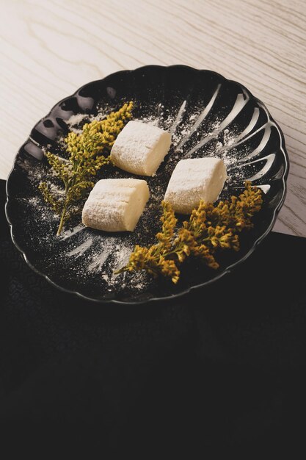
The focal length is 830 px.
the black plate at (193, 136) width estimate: 19 cm
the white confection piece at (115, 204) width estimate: 4 cm
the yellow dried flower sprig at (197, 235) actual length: 10 cm
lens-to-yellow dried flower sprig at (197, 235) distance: 50 cm
